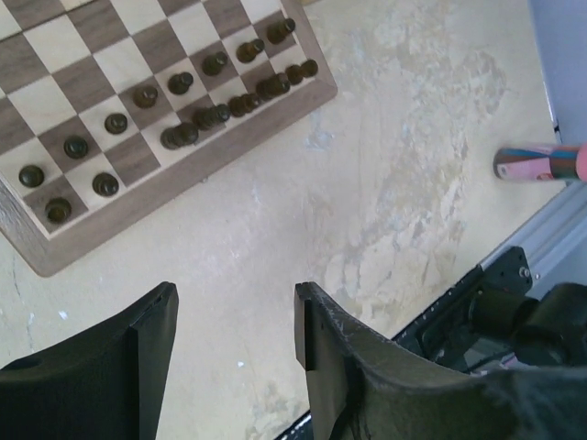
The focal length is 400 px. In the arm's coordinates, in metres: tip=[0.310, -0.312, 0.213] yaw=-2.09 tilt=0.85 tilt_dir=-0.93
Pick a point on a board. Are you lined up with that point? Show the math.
Board: pixel (30, 68)
Going straight down, the gripper lands at: (152, 236)
Gap right in the picture ≈ -0.082 m
Gap up in the picture ≈ 0.118 m
Picture right, in the arm's axes = (cos(yaw), sin(yaw)) = (cos(-2.09), sin(-2.09)) = (-0.496, -0.868)
Picture up, in the arm's axes = (-sin(yaw), cos(yaw)) = (0.868, -0.496)
Move = gap right × picture right + gap up × picture up = -0.082 × (-0.496, -0.868) + 0.118 × (0.868, -0.496) = (0.143, 0.013) m
Target = tip + move = (0.310, -0.312) + (0.143, 0.013) = (0.453, -0.299) m
Length of the move = √(0.143² + 0.013²) = 0.144 m
Lined up (within 0.02 m)? 0.144 ≥ 0.02, so no
